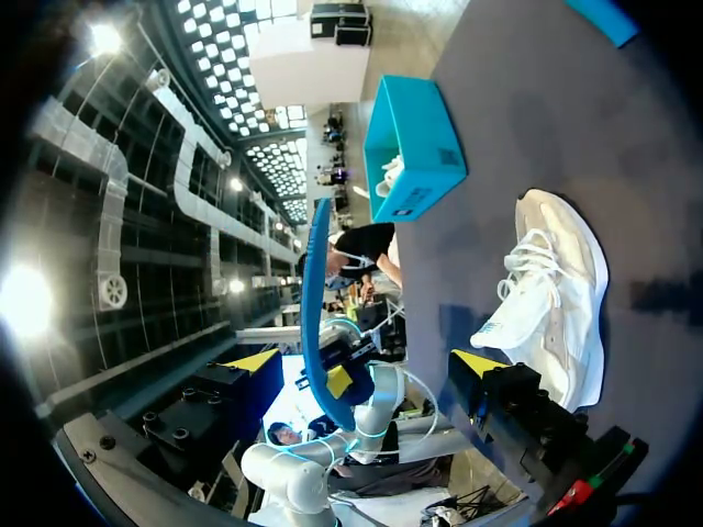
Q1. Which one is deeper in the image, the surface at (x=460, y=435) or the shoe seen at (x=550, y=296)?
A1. the surface at (x=460, y=435)

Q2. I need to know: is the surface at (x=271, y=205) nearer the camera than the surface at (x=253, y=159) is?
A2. no

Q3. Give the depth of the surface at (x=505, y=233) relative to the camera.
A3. approximately 1.1 feet

